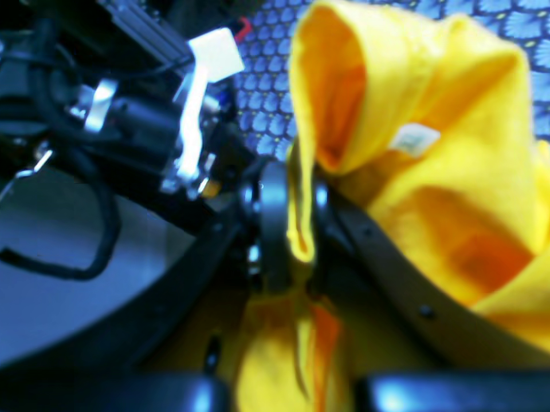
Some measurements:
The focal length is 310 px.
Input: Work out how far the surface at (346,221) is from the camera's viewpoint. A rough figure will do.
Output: 8 centimeters
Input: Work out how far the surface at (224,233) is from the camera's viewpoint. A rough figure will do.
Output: 9 centimeters
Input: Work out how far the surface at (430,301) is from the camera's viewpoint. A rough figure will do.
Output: 6 centimeters
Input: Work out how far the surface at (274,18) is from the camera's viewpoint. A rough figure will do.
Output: 40 centimeters
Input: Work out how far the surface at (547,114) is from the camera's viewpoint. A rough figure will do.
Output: 19 centimeters
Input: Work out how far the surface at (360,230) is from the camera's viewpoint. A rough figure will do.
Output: 8 centimeters
